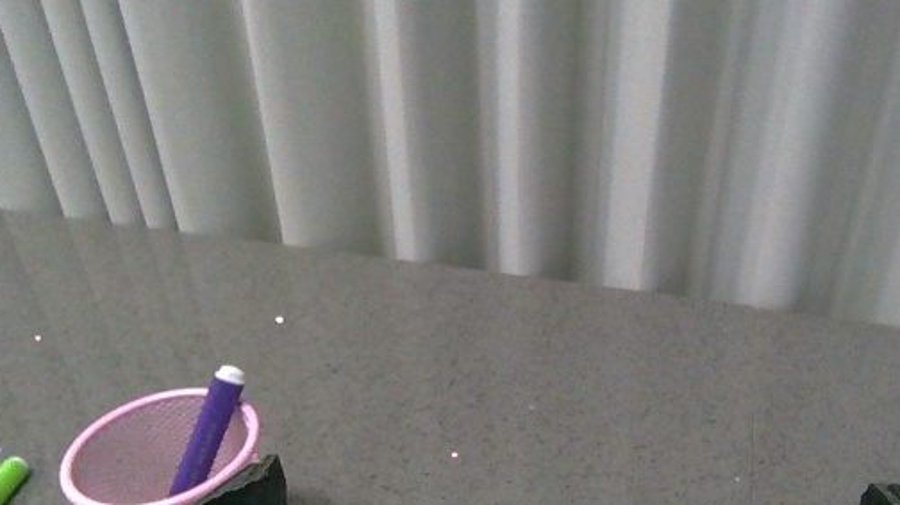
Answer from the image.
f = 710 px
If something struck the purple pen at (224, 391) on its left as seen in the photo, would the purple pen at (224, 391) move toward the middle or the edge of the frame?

The middle

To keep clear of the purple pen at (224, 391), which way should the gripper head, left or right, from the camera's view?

Right

